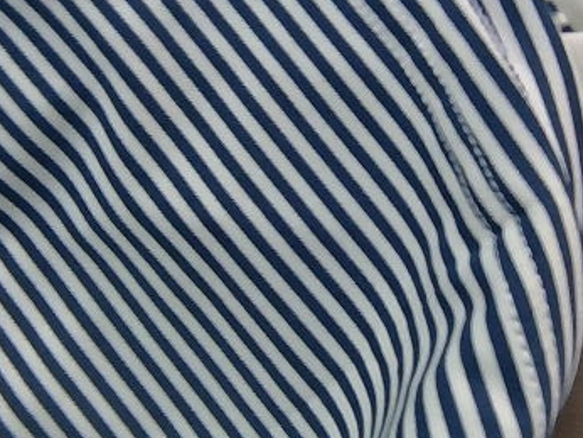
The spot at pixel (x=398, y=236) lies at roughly 18 centimeters from the camera.
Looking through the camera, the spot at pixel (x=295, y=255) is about 18 centimeters away.
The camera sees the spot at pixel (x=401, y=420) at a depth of 15 centimeters.
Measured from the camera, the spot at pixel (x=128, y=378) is 19 centimeters away.
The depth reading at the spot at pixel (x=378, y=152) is 18 centimeters.
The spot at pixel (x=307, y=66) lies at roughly 18 centimeters from the camera.
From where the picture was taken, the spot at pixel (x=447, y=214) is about 17 centimeters away.
